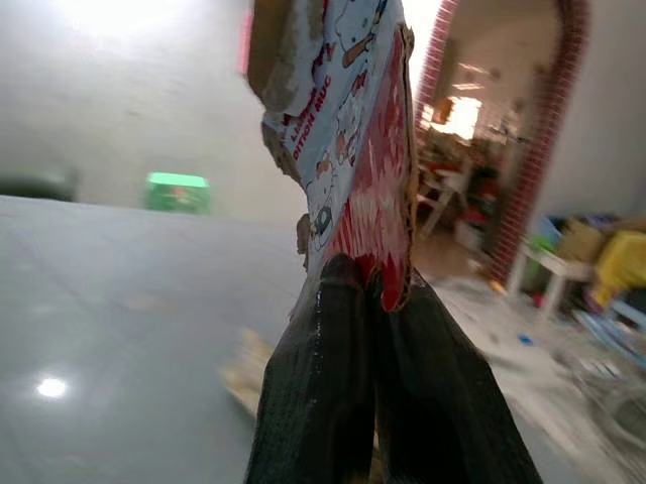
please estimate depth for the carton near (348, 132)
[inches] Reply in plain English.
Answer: The distance from the camera to the carton near (348, 132) is 5.0 in.
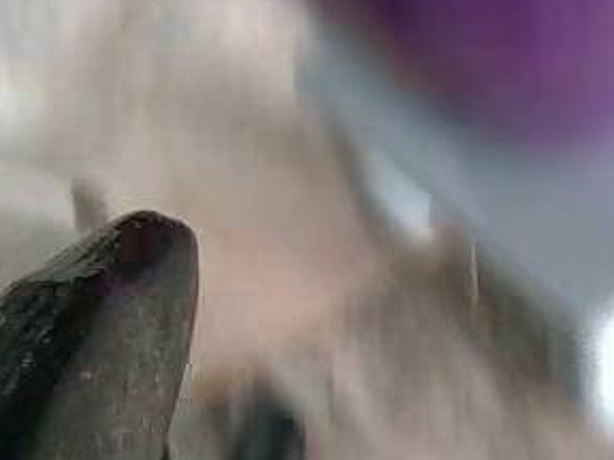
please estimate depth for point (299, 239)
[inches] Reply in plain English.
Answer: The distance from the camera to point (299, 239) is 33.9 in.
